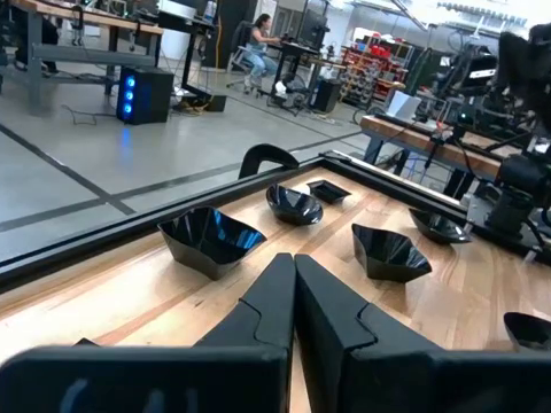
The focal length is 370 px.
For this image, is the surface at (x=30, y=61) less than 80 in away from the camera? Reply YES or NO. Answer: NO
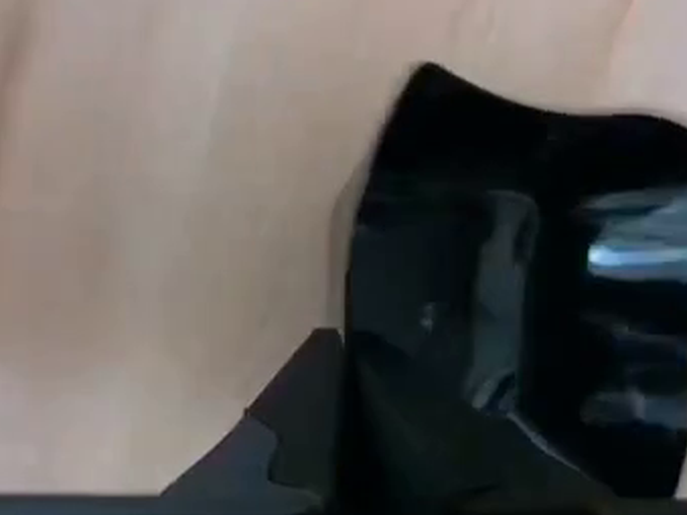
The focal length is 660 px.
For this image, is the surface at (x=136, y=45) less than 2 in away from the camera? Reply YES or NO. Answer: NO
